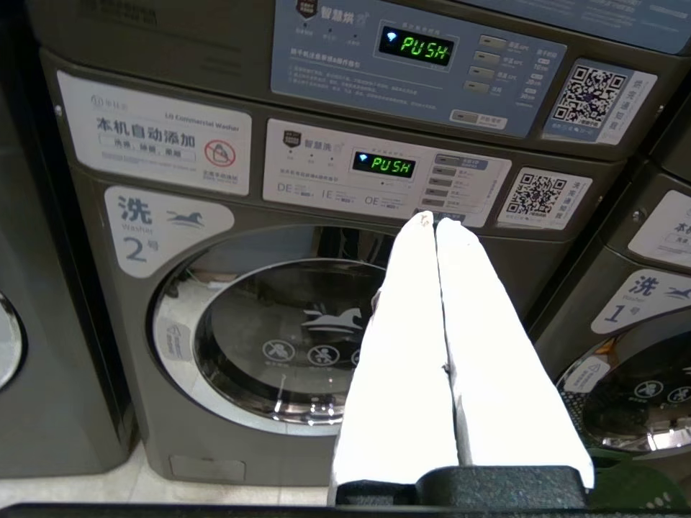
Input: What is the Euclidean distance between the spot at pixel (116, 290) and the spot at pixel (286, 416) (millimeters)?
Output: That's roughly 406 mm.
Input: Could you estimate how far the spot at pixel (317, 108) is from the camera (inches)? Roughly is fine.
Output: It's roughly 20 in from the lens.
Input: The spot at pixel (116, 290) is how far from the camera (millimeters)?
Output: Roughly 702 mm.
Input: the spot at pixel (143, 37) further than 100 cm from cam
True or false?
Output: false
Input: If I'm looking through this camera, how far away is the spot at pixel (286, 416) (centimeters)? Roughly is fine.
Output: Close to 93 cm.
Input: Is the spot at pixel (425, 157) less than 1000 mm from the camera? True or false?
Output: true
